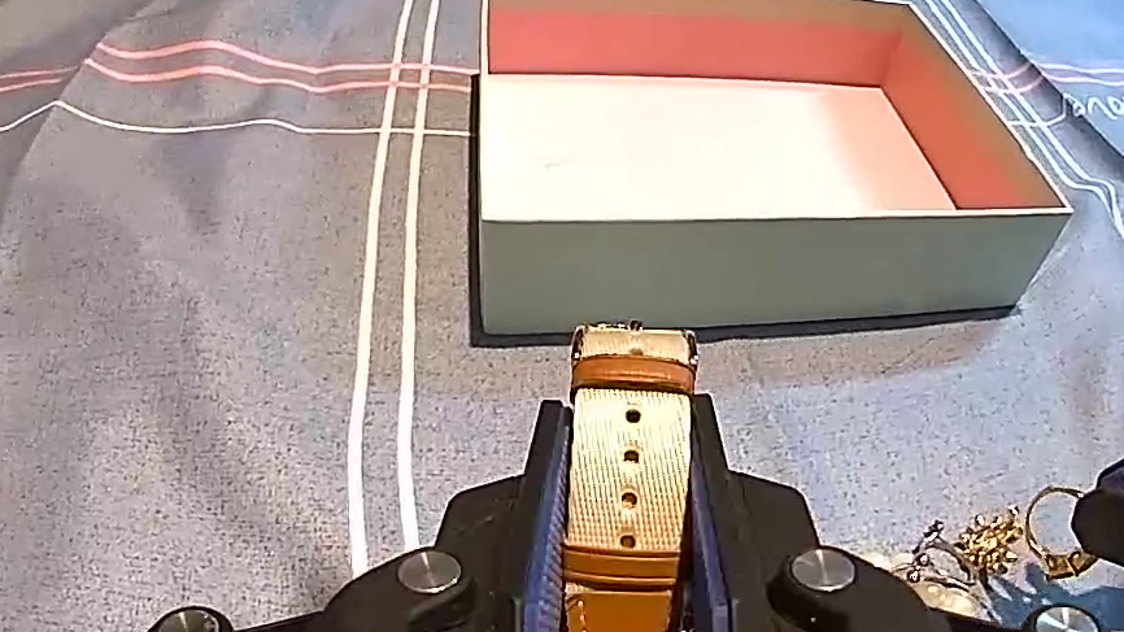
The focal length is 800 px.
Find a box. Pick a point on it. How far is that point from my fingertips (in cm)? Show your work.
Where the fingertips would meet: at (628, 422), depth ≈ 13.1 cm
Box: at (700, 157), depth ≈ 32.1 cm
Forward = object depth − fingertip depth = 32.1 − 13.1 = 19.0 cm
Right of the fingertips ≈ 2.8 cm
Down from the fingertips ≈ -5.8 cm
Straight-line distance = √(forward² + right² + down²) = √(19.0² + 2.8² + (-5.8)²) = 20.1 cm
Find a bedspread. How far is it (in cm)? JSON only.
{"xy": [65, 316], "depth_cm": 20.7}
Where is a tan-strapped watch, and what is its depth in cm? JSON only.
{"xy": [635, 380], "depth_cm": 11.0}
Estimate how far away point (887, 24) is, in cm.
35.6
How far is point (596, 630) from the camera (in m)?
0.098
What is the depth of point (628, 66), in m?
0.353
